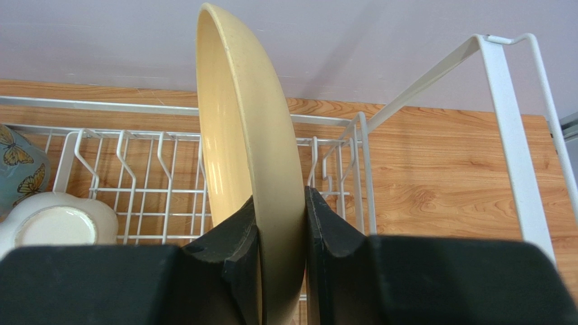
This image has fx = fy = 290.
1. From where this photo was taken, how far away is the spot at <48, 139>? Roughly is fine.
31 centimeters.
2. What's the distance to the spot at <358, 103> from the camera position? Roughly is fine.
44 centimeters.
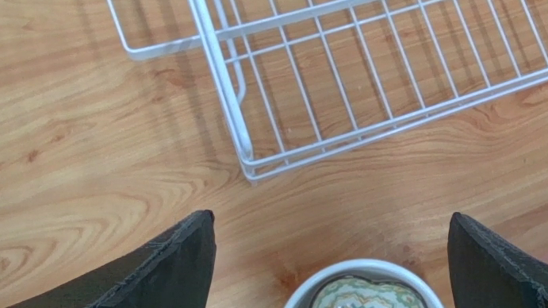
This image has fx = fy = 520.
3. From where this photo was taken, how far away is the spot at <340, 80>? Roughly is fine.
40 centimeters.
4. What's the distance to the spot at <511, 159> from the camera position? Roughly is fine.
40 centimeters.
